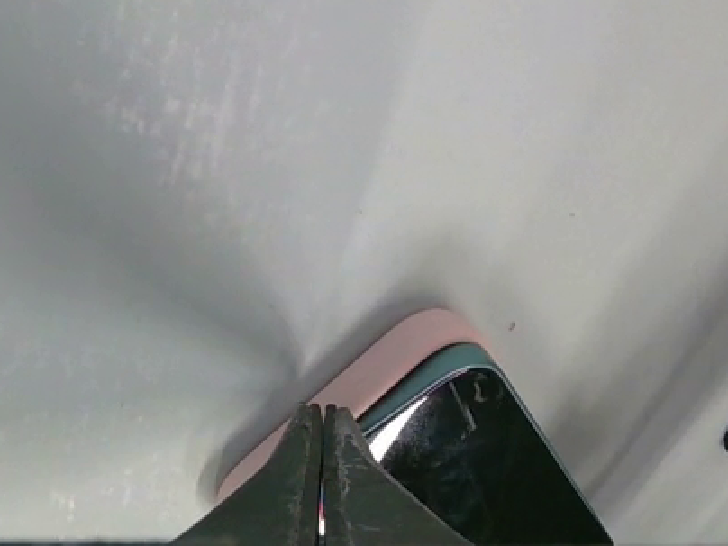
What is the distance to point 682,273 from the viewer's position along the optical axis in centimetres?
22.1

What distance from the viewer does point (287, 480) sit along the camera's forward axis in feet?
0.33

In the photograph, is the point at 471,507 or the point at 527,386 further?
the point at 527,386

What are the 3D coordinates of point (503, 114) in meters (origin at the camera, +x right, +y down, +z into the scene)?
(0.028, -0.032, 0.147)

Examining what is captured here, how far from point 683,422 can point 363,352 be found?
18.9 centimetres

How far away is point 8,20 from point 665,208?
0.545ft

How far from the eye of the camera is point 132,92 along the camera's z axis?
4.13 inches

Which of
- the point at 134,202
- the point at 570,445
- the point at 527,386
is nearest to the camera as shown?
the point at 134,202

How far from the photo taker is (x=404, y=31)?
0.12 m

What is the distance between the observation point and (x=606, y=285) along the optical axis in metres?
0.20

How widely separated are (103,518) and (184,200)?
7.4cm

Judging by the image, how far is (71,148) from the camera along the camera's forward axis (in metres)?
0.10

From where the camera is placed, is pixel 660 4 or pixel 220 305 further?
pixel 660 4

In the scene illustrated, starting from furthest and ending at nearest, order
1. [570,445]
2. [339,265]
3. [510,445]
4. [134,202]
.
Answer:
[570,445] > [510,445] > [339,265] > [134,202]

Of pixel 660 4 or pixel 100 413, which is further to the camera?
pixel 660 4

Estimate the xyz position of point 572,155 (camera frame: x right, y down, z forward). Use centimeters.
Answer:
(4.7, -2.6, 16.5)

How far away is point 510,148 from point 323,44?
0.173ft

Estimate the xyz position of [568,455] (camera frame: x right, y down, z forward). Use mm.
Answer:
(73, 65, 248)

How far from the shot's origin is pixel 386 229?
146 millimetres

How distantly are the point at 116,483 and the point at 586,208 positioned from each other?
0.13 metres

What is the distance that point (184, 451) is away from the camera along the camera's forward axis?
0.15 metres

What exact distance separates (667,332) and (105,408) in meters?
0.18

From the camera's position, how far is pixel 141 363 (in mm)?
130
